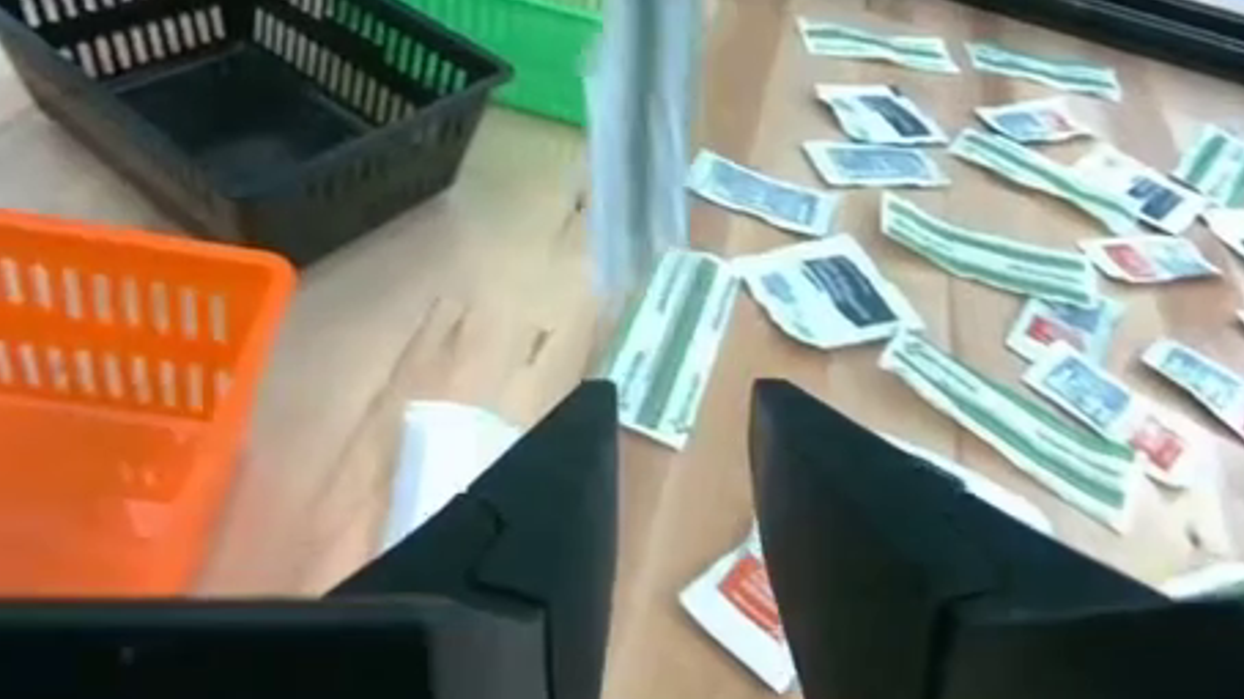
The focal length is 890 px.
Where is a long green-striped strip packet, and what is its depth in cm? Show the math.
Position in the image: (990, 152)
Endpoints: (959, 135), (1136, 222)
Apparent size = sqrt((1136 - 959)^2 + (222 - 135)^2) = 197 px
Actual size: about 9.0 cm
Distance = focal length * actual size / apparent size = 890 * 9.0 / 197 = 40.7 cm
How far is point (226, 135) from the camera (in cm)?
33.9
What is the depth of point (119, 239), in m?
0.21
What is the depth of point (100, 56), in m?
0.34
